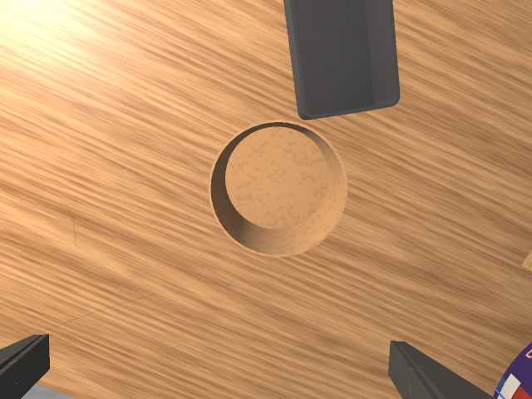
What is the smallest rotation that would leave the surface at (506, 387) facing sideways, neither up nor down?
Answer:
10°
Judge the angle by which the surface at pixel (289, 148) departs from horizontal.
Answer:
0°
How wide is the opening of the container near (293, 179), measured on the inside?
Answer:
2.8 in
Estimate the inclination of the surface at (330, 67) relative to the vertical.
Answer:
90°
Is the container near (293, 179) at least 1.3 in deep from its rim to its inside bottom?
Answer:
Yes
